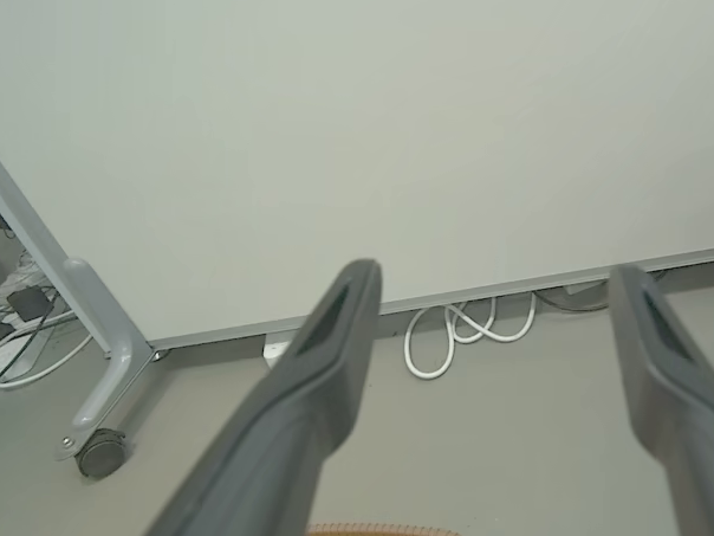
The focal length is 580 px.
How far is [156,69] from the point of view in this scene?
70.4 centimetres

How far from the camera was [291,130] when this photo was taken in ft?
2.315

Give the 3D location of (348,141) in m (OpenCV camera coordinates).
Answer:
(-0.010, -0.148, 0.694)

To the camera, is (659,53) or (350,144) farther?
(350,144)

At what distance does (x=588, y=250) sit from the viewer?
698mm

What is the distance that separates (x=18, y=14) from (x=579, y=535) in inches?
31.67

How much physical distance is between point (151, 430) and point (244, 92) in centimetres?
52.0

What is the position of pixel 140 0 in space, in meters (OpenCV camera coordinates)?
(-0.223, -0.281, 0.661)

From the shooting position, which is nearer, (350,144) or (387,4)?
(387,4)

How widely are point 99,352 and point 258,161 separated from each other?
62.5cm

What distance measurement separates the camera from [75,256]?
35.83 inches

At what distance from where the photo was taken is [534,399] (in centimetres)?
68.3

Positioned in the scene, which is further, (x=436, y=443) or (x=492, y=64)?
(x=436, y=443)

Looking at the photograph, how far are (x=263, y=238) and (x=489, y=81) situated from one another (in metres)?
0.368

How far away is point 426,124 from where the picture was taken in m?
0.657

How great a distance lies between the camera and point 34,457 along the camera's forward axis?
3.251ft

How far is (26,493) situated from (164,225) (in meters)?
0.431

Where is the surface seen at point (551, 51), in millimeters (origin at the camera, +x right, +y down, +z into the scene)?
(198, -227, 571)

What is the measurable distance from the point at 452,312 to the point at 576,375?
23.6 centimetres

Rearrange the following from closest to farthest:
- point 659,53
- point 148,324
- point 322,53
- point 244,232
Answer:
point 659,53 → point 322,53 → point 244,232 → point 148,324

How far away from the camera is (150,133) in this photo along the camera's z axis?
75.7cm

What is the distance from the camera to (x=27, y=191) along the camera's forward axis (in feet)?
2.818

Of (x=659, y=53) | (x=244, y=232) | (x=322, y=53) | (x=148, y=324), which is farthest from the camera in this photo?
(x=148, y=324)
